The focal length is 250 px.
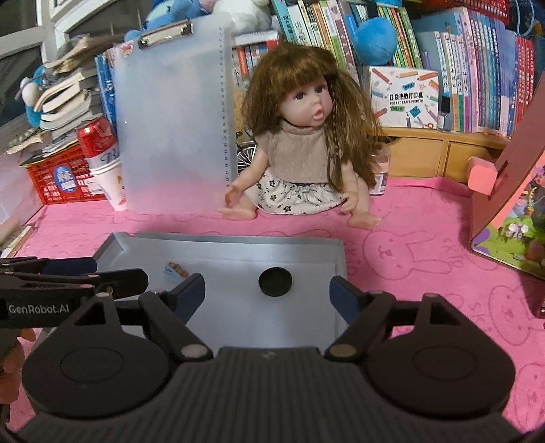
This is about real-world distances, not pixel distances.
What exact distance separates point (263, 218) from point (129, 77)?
0.335 metres

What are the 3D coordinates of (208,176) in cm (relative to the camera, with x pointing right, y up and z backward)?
(-9.1, 6.0, -36.9)

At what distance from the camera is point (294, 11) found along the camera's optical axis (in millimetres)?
312

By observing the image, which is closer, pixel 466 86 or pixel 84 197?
pixel 466 86

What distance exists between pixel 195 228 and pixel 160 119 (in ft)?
0.614

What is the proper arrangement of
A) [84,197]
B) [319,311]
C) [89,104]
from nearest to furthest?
1. [319,311]
2. [89,104]
3. [84,197]

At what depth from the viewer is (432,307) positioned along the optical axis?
74mm

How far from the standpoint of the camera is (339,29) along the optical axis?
12.62 inches

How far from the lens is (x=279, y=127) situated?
0.315m

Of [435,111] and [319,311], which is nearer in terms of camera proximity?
[319,311]

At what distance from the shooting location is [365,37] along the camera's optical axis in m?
0.280

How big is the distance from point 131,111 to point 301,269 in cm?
37.2

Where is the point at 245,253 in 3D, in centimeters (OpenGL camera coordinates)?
(-2.7, -3.9, -27.5)

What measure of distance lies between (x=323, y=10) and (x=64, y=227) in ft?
2.099

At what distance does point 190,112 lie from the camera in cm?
34.7

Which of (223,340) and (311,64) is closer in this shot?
(223,340)

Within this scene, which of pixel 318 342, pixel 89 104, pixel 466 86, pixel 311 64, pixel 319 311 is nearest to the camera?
pixel 318 342

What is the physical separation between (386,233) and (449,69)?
0.949 feet

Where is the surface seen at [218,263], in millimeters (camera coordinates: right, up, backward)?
(-58, -52, -279)

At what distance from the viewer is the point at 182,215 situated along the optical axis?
385 mm

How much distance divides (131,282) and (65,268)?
0.235 feet

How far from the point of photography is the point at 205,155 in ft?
1.186

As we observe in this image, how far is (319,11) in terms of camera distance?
12.10 inches
